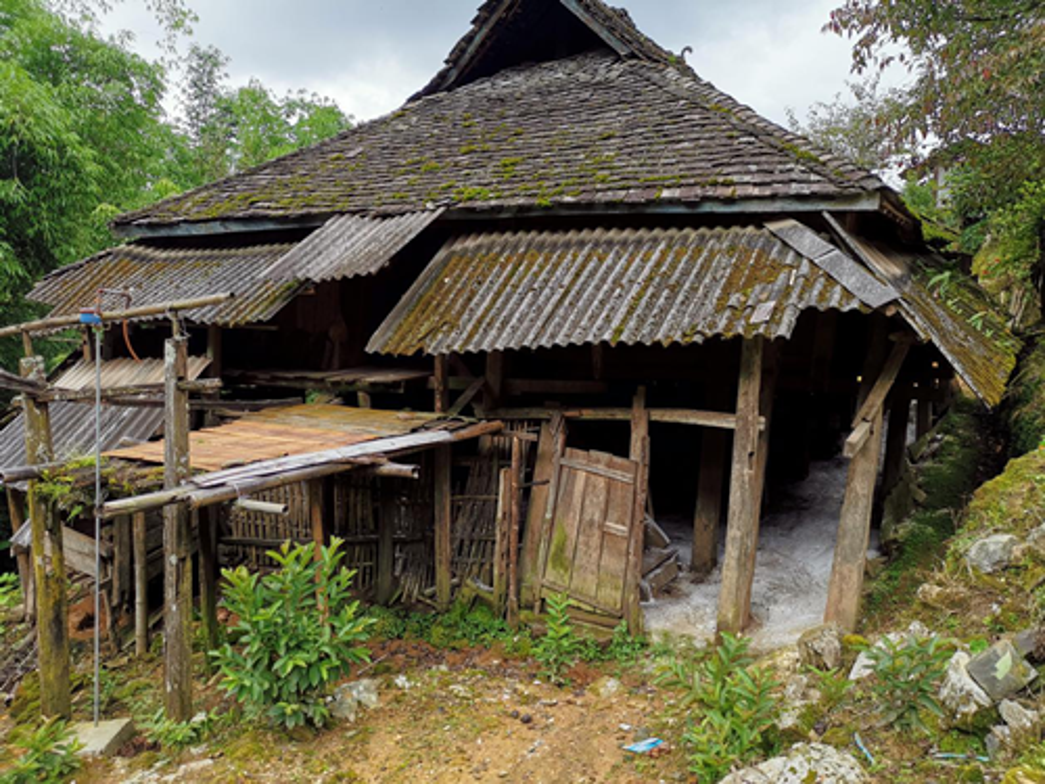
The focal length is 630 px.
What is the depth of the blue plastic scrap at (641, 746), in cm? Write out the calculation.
Opposite edges: (626, 751), (662, 740)
True span ≈ 29.1 cm
Span in the image = sqrt((662 - 626)^2 + (751 - 740)^2) = 38 px
Depth = focal length * true span / span in the image = 630 * 29.1 / 38 = 482.4 cm
